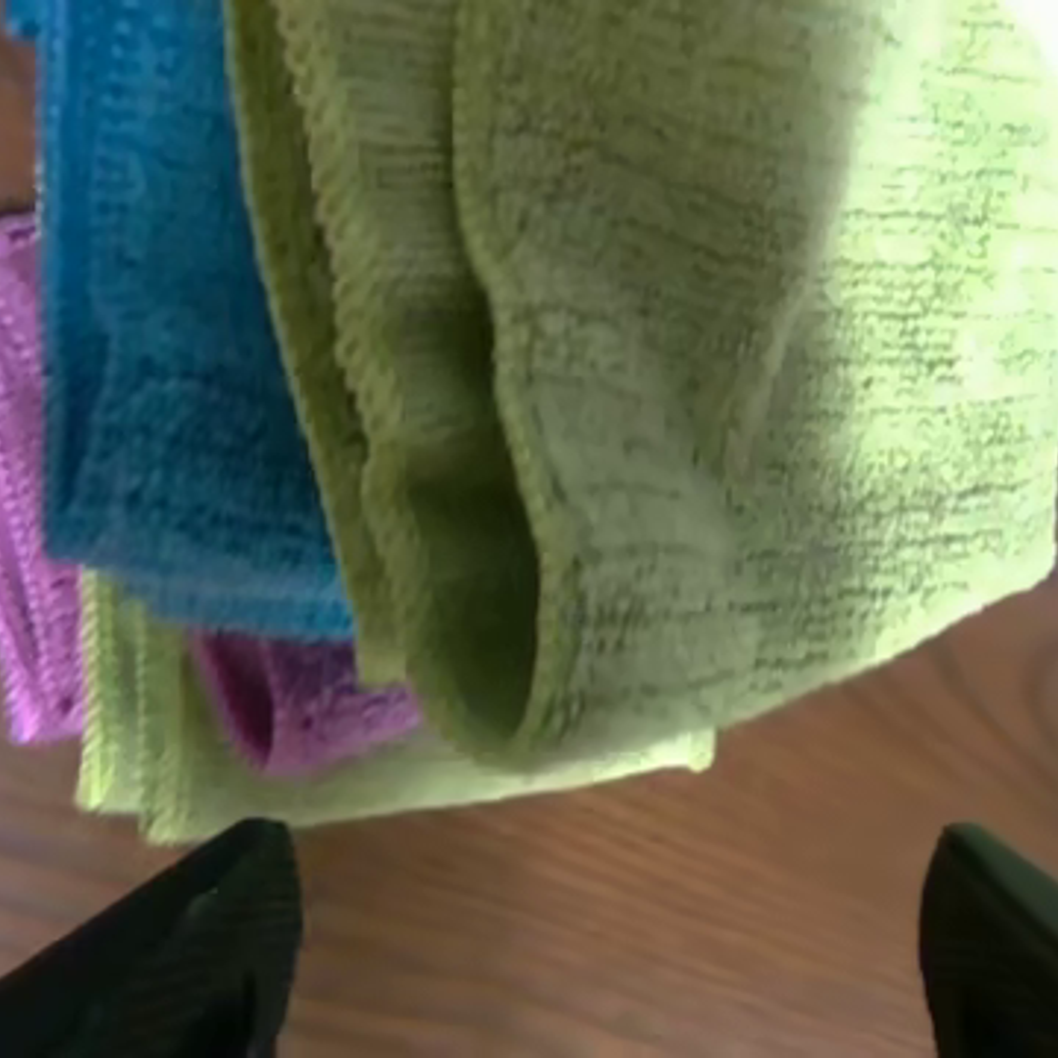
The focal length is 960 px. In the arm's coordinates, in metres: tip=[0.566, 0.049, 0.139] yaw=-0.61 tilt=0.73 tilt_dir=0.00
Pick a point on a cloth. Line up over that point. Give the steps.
Cloth: at (742, 351)
Going straight down, the gripper lands at: (337, 719)
Gap right in the picture ≈ 0.037 m
Gap up in the picture ≈ 0.055 m
Picture right, in the arm's axes = (cos(yaw), sin(yaw)) = (cos(-0.61), sin(-0.61)) = (0.820, -0.573)
Picture up, in the arm's axes = (-sin(yaw), cos(yaw)) = (0.573, 0.820)
Move = gap right × picture right + gap up × picture up = 0.037 × (0.820, -0.573) + 0.055 × (0.573, 0.820) = (0.062, 0.024) m
Goal = tip + move = (0.566, 0.049) + (0.062, 0.024) = (0.628, 0.073) m
Distance to move = √(0.062² + 0.024²) = 0.066 m
Lined up before the move (within 0.02 m)? 0.066 ≥ 0.02, so no
